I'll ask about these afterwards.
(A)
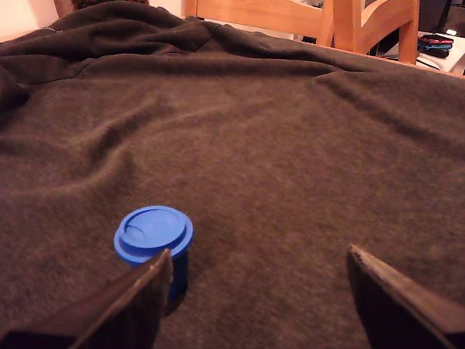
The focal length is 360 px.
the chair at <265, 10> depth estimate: 58 cm.
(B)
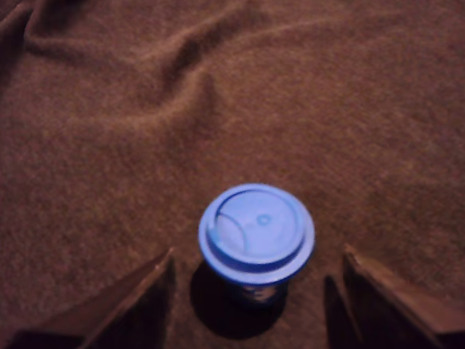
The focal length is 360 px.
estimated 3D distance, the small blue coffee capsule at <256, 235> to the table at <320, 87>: 14 cm.
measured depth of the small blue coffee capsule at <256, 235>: 11 cm.
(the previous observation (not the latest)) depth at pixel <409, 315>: 9 cm.
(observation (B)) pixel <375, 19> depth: 26 cm.
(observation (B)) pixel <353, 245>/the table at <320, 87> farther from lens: The table at <320, 87>.
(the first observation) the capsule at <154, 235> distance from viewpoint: 16 cm.
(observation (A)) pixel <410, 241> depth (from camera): 21 cm.
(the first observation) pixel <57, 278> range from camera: 20 cm.
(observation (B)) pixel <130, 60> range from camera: 23 cm.
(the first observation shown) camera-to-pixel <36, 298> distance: 19 cm.
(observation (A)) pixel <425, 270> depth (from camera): 20 cm.
